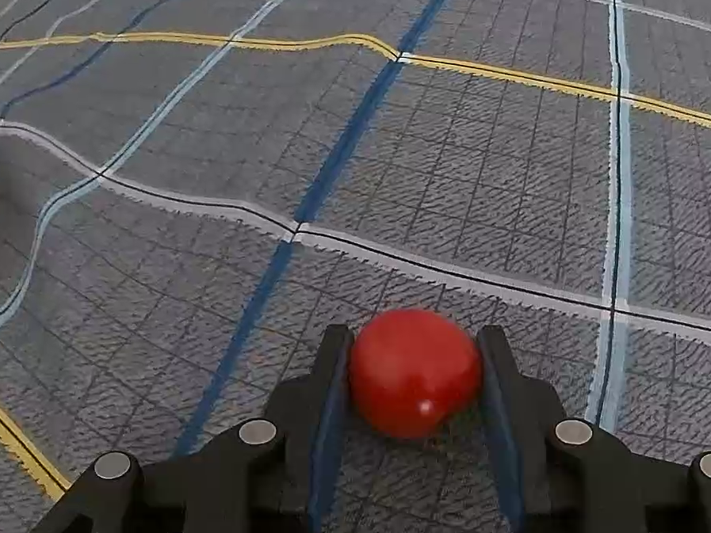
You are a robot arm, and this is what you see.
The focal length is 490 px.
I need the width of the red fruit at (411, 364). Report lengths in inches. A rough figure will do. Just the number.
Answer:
1
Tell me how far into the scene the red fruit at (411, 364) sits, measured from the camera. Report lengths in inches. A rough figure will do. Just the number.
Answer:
4
